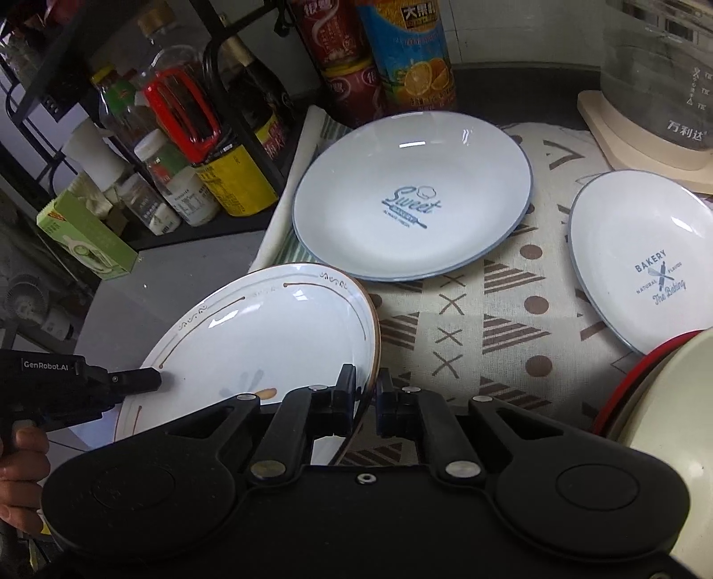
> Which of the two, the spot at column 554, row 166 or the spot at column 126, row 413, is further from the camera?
The spot at column 554, row 166
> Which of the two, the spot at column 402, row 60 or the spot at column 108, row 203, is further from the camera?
The spot at column 108, row 203
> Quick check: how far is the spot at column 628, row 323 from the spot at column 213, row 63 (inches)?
13.6 inches
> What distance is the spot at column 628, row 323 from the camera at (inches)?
6.9 inches
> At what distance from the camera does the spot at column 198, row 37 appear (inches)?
7.4 inches
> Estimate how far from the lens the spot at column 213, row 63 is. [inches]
7.0 inches
